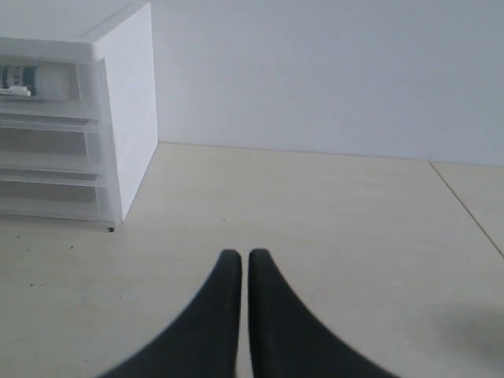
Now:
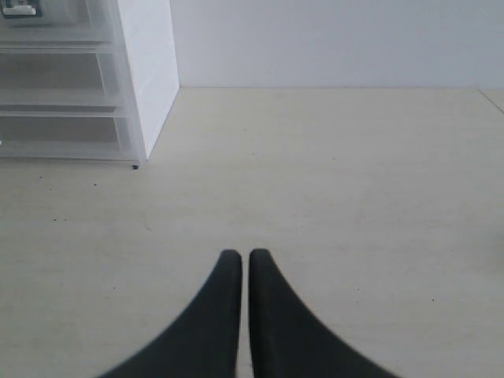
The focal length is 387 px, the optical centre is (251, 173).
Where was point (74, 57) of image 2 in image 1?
[62, 131]
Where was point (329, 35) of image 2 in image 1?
[299, 106]
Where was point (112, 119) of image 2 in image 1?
[93, 188]
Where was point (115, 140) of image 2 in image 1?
[93, 202]
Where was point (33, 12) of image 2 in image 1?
[28, 95]
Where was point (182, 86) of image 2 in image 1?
[160, 141]
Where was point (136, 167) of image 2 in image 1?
[112, 229]
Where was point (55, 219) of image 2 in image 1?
[31, 284]
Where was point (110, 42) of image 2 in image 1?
[98, 121]
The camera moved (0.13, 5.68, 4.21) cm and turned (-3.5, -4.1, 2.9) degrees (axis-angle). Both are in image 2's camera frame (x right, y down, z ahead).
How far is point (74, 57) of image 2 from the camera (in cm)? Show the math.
Match in image 1: (62, 131)
Lens distortion: small
With the camera's turn undone = (62, 131) rotated by (3.5, 4.1, -2.9) degrees = (92, 117)
Disparity in y = 117 - 57 = 60 px
Pixels from centre = 117 - 173 = -56 px
Depth = (focal length * move down - pixels from centre * move ahead) / disparity = (387 * 5.68 - (-56) * 4.21) / 60 = (2198.16 - (-235.76)) / 60 = 2433.92 / 60 = 40.6 cm
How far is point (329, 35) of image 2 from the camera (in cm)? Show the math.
Match in image 1: (299, 106)
Lens distortion: small
With the camera's turn undone = (299, 106) rotated by (3.5, 4.1, -2.9) degrees = (324, 77)
Disparity in y = 77 - 35 = 42 px
Pixels from centre = 77 - 173 = -96 px
Depth = (focal length * move down - pixels from centre * move ahead) / disparity = (387 * 5.68 - (-96) * 4.21) / 42 = (2198.16 - (-404.16)) / 42 = 2602.32 / 42 = 62.0 cm
